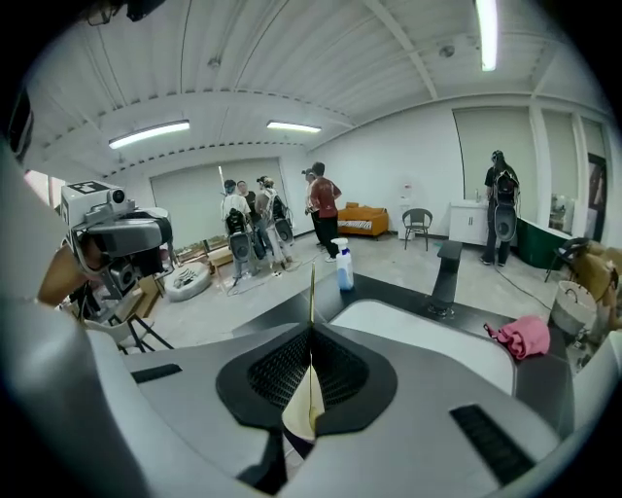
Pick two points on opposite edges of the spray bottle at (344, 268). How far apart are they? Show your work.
Physical span ~ 17.5 cm
Edges: (340, 237), (347, 290)
Apparent span = sqrt((347 - 340)**2 + (290 - 237)**2) = 53 px
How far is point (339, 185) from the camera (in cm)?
372.4
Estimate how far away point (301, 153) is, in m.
3.935
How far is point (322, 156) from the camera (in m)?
3.724
